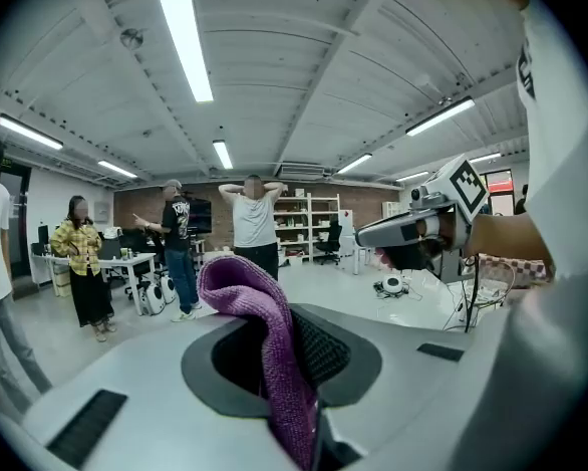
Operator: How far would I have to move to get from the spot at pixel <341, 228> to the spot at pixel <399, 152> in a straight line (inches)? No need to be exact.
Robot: Just about 101 in.
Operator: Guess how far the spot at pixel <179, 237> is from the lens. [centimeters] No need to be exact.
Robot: Depth: 143 cm.
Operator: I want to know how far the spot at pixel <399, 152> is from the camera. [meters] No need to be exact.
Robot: That's 3.18 m.
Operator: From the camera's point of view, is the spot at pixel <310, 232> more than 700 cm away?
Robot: no
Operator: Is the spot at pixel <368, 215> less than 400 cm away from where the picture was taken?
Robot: no
